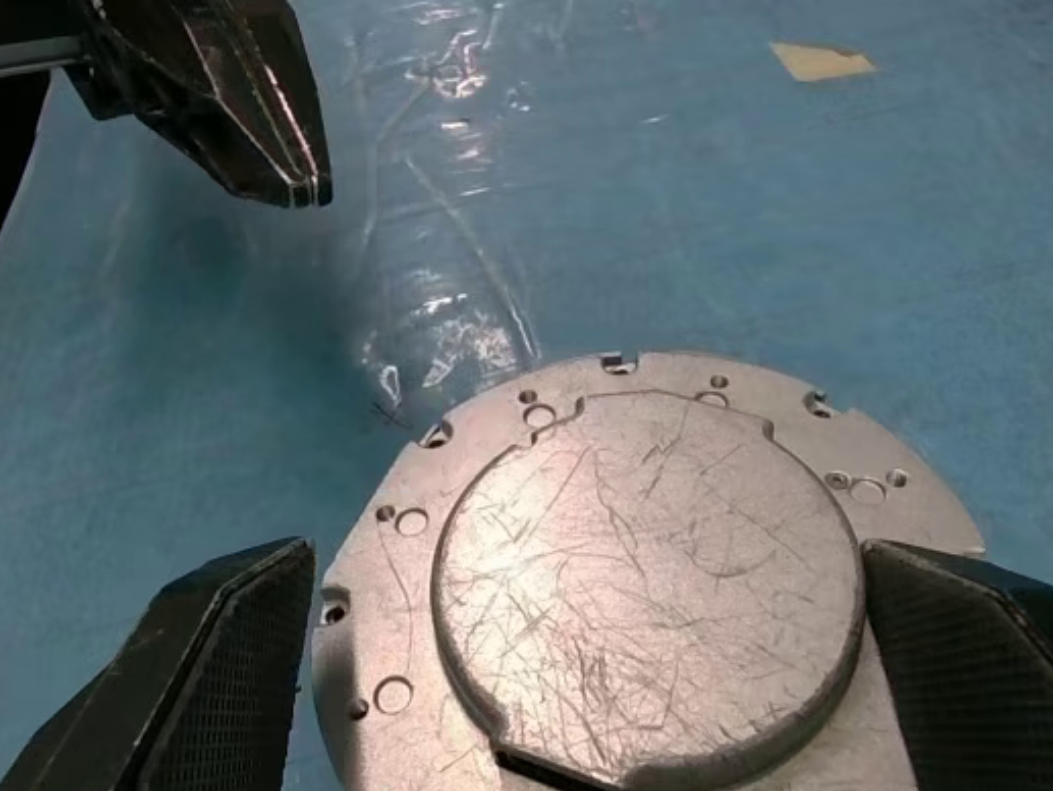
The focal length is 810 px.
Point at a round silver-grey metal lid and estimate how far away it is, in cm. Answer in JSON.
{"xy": [603, 708], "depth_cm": 8.7}
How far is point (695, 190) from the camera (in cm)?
23.1
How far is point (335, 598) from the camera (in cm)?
11.0
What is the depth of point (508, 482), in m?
0.108
